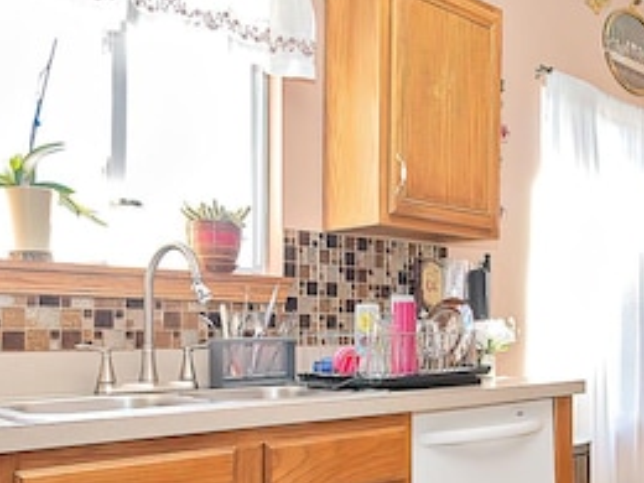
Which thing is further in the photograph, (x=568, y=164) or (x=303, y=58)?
(x=568, y=164)

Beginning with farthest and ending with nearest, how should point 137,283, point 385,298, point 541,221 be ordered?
point 541,221 > point 385,298 > point 137,283

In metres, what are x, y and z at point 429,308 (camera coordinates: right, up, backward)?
(0.40, -0.24, -2.74)

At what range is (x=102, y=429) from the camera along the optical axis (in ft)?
4.71

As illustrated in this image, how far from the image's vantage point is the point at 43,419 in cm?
143

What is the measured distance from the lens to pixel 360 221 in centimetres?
243

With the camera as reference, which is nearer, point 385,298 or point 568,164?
point 385,298

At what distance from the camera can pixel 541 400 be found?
2100mm

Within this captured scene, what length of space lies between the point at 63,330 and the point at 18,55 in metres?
0.73

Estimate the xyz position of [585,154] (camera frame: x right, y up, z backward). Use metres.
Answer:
(1.19, 0.40, -3.31)

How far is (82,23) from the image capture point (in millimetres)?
2336

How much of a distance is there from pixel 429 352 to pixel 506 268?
0.91 m

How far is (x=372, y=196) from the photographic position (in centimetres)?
237

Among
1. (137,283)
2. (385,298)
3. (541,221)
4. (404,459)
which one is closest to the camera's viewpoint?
(404,459)

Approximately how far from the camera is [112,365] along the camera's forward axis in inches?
83.2

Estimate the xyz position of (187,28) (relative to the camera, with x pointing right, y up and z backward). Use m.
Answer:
(-0.34, 0.58, -2.34)

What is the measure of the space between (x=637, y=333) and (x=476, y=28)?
172cm

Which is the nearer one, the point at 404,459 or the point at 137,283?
the point at 404,459

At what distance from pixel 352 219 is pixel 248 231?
331 mm

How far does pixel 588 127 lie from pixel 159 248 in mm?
2102

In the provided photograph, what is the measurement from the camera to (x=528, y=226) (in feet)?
10.3

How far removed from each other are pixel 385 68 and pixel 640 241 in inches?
72.7

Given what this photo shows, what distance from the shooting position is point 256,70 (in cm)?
259
